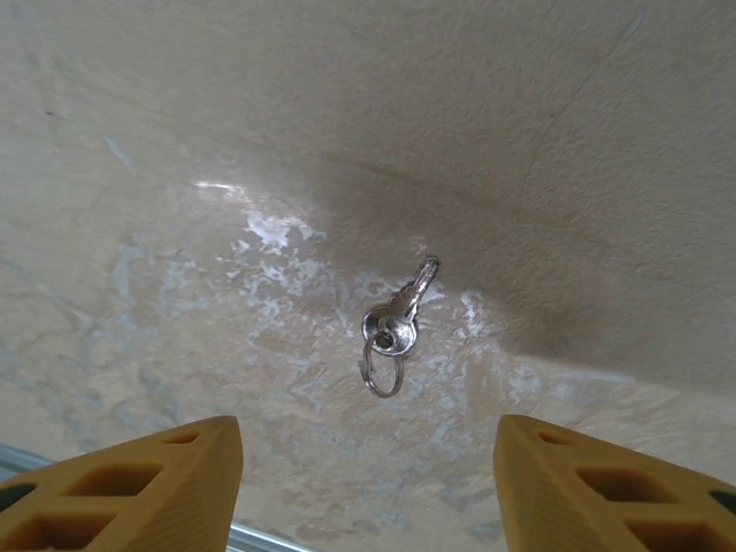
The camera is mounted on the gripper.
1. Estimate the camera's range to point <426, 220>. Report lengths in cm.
Close to 9.9 centimeters.
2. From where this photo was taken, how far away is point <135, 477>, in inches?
The depth is 2.9 inches.
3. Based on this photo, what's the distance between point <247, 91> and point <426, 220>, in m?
Straight line: 0.047 meters.
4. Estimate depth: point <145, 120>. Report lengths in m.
Somewhere near 0.104 meters.
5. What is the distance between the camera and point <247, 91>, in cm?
9.6 centimeters or so.
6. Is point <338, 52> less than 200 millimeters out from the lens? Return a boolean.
true
